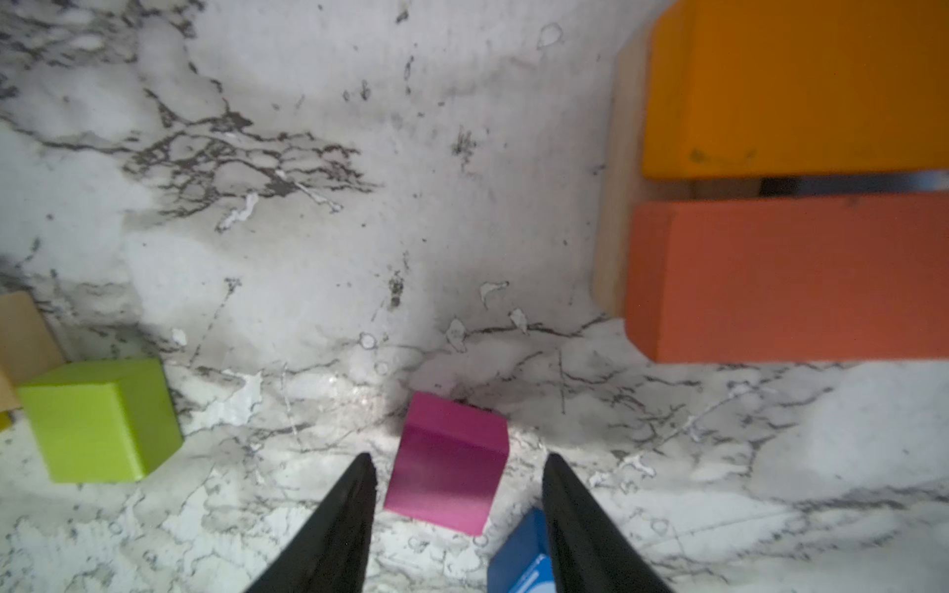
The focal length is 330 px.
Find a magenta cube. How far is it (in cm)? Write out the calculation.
Position in the image: (452, 447)
Edge pixels: (398, 449), (500, 478)
Apparent span = √((500 - 398)² + (478 - 449)²) = 106 px
Real span ≈ 2.9 cm
Depth = focal length · real span / apparent span = 330 · 2.9 / 106 = 9.0 cm
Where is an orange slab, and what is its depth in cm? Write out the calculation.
Position in the image: (776, 278)
Edge pixels: (786, 199), (789, 360)
Apparent span = √((789 - 786)² + (360 - 199)²) = 161 px
Real span ≈ 2.9 cm
Depth = focal length · real span / apparent span = 330 · 2.9 / 161 = 5.9 cm
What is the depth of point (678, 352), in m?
0.07
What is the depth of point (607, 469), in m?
0.11
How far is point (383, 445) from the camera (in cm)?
10.9
